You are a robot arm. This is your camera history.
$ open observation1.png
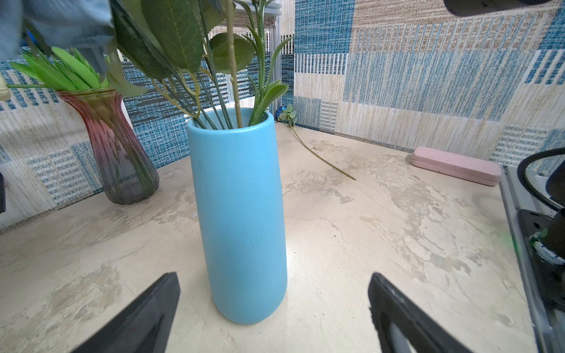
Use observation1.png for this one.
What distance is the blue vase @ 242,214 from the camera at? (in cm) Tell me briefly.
Estimated at 16.4cm.
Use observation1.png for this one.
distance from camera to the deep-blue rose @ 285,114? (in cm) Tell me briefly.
Somewhere near 87.6cm.
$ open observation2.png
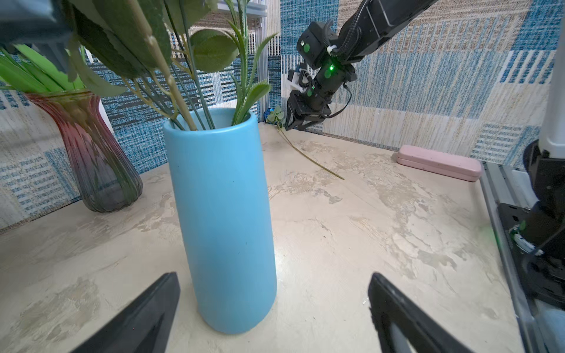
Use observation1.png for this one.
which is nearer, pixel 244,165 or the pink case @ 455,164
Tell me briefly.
pixel 244,165
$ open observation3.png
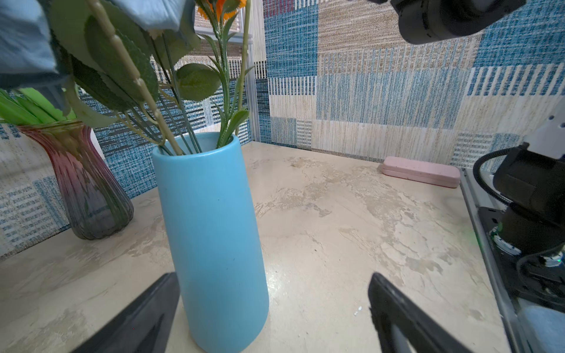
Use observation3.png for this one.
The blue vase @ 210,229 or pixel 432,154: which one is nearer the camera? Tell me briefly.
It's the blue vase @ 210,229.
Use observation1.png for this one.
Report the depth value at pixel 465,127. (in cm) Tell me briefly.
Pixel 465,127 sits about 53.0cm away.
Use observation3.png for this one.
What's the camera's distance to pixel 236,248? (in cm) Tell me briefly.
About 17.7cm.
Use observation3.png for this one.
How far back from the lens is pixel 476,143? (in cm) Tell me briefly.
It's roughly 52.5cm from the lens.
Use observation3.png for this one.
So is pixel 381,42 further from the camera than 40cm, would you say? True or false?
True
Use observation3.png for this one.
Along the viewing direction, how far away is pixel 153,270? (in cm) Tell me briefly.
That's 32.7cm.
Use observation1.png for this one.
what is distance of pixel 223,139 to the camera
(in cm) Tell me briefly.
I'd estimate 13.8cm.
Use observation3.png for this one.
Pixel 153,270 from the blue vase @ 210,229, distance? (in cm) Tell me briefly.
They're about 24.6cm apart.
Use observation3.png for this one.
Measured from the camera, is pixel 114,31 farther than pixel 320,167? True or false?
False
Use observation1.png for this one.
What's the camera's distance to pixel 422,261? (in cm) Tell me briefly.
That's 29.3cm.
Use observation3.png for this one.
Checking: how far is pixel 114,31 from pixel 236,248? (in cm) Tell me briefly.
Best guess: 16.0cm.
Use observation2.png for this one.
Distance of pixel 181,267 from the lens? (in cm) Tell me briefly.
About 29.6cm from the camera.
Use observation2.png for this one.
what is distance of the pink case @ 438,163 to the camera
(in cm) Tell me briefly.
Roughly 48.0cm.
